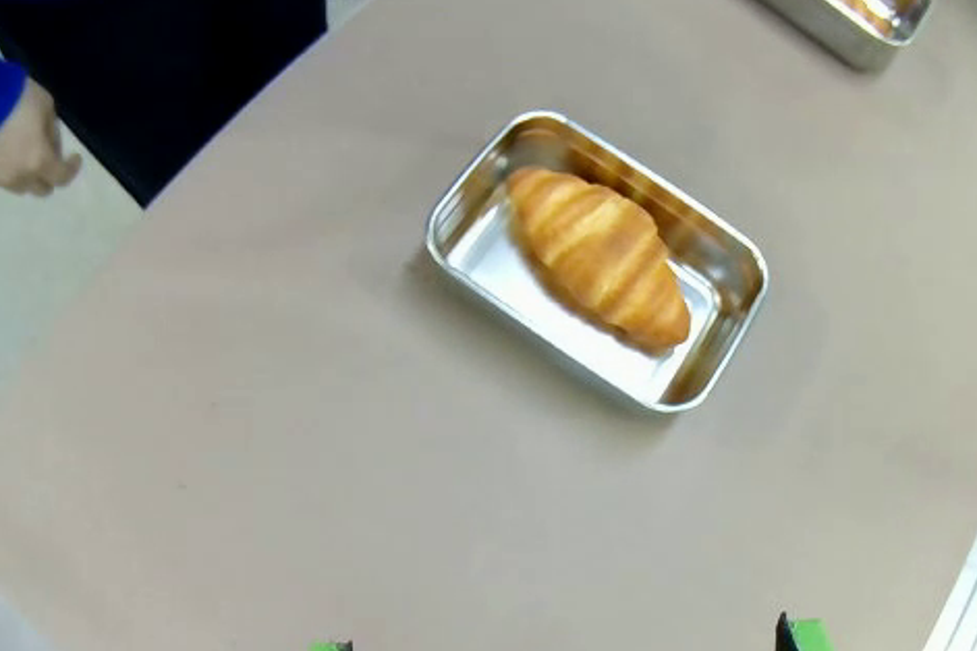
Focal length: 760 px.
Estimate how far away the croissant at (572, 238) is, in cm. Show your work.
Real size ≈ 12.9 cm
Edge pixels: (506, 200), (685, 305)
Size in the image = √((685 - 506)² + (305 - 200)²) = 208 px
Distance from the camera = focal length × real size / size in the image = 760 × 12.9 / 208 = 47.1 cm
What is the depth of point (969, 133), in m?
0.57
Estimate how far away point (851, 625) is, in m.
0.46
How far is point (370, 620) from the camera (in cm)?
41.2
